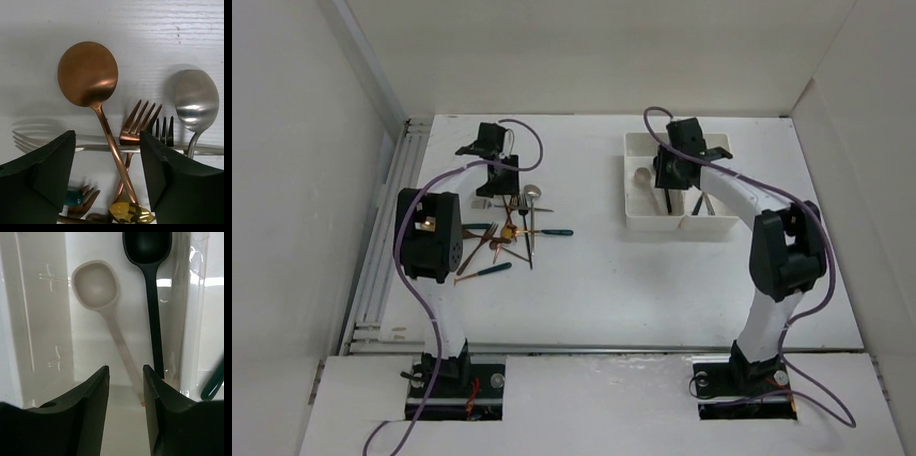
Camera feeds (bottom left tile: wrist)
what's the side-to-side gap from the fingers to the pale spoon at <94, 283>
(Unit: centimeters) 3.7 cm left, more or less.
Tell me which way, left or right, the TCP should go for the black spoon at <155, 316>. right
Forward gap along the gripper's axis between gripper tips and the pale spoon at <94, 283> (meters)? Roughly 0.104 m ahead of the tips.
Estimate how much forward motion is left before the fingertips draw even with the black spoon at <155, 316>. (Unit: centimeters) 6.6 cm more.
